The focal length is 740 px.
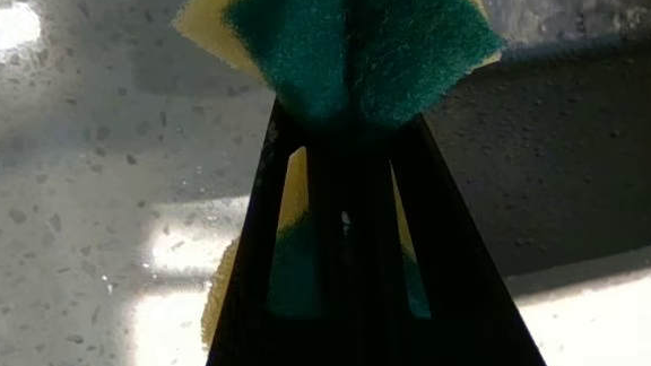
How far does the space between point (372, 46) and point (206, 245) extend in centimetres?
14.7

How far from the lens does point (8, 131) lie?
0.185 metres

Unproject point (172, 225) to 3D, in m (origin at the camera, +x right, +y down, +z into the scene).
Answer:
(-0.044, 0.012, 0.208)

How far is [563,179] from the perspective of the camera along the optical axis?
33.1cm

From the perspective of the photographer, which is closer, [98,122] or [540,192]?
[98,122]

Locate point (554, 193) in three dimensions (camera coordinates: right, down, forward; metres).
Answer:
(0.095, 0.004, 0.319)

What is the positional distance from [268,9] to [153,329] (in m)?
0.165

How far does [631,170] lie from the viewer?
333 millimetres

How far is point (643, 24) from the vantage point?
18.63 inches

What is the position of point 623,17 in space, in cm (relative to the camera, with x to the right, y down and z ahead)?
(18.5, -10.5, 46.8)

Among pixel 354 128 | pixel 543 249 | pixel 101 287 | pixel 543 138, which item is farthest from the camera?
pixel 543 138

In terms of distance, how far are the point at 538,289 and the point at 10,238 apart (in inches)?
6.70

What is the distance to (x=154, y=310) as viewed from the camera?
21.6 centimetres

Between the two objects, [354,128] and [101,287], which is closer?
[354,128]

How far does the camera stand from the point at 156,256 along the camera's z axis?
21.0 centimetres

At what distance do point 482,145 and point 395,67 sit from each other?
0.978 feet

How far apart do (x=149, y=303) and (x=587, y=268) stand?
0.152m

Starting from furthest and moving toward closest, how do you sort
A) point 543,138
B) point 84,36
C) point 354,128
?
point 543,138
point 84,36
point 354,128

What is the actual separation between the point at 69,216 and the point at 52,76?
0.130ft

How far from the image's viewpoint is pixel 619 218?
297 mm

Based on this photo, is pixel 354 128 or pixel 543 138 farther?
pixel 543 138

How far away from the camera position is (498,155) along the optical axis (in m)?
0.355

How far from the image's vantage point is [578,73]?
1.442 ft
